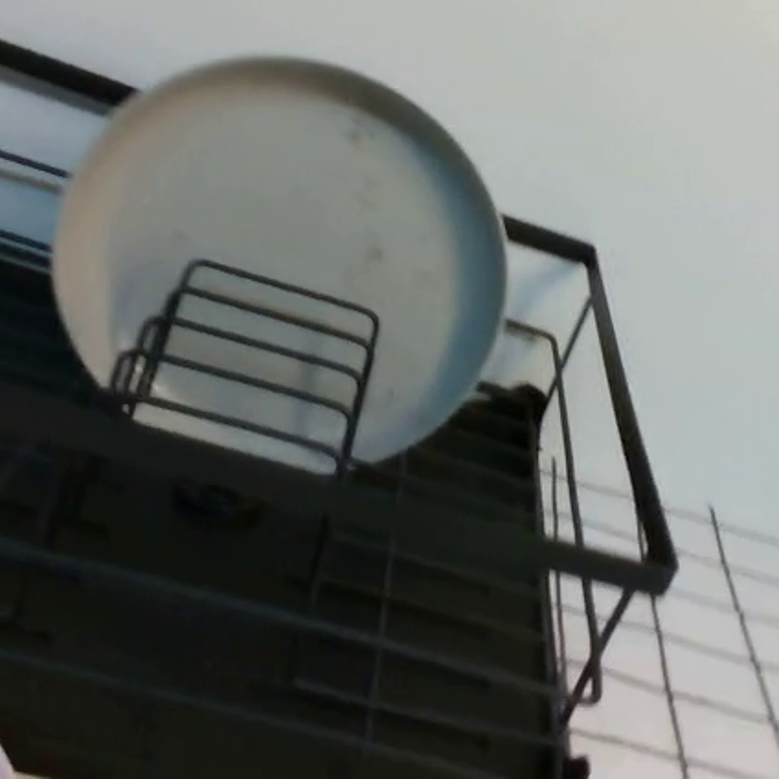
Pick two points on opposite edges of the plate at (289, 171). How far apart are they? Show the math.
True size ≈ 17.1 cm
Opposite edges: (63, 196), (500, 317)
Size in pixels = √((500 − 63)² + (317 − 196)²) = 453 px
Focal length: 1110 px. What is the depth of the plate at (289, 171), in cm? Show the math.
Distance from the camera = focal length × true size / size in pixels = 1110 × 17.1 / 453 = 41.9 cm
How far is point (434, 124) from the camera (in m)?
0.42
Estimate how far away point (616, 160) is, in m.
0.49
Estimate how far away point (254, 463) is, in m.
0.27
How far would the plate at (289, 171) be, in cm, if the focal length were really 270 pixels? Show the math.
Distance from the camera = focal length × true size / size in pixels = 270 × 17.1 / 453 = 10.2 cm
